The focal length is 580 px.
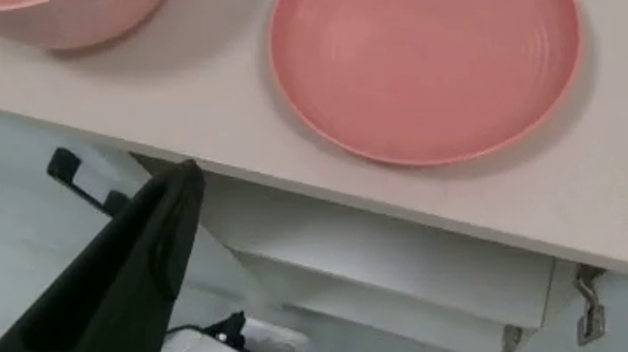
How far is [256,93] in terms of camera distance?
33.5cm

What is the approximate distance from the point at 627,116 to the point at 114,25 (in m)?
0.280

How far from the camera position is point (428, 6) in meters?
0.337

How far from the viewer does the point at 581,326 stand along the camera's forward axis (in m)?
0.386

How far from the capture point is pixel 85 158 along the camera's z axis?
458 mm

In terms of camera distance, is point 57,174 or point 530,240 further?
point 57,174

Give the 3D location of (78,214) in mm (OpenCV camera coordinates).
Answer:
(-270, 46, 698)

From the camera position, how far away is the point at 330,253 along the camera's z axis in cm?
66.2

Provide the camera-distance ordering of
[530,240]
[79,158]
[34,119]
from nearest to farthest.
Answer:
1. [530,240]
2. [34,119]
3. [79,158]

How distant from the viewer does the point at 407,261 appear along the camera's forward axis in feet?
2.093

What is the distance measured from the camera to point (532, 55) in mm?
304

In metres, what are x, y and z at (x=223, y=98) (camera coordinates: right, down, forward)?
(-0.051, -0.043, 0.338)

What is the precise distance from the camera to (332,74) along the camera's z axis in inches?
13.02

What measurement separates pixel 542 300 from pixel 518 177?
1.181 feet

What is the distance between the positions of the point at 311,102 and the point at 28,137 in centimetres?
23.4

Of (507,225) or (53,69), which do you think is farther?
(53,69)

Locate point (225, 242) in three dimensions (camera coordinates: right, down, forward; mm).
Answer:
(-103, 80, 694)

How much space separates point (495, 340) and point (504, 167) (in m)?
0.625

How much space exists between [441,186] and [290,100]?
0.092 metres

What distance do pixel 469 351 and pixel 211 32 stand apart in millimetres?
666

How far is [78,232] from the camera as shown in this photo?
0.865 meters

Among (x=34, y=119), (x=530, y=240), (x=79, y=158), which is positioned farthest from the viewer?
(x=79, y=158)

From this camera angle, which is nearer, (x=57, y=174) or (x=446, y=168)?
(x=446, y=168)
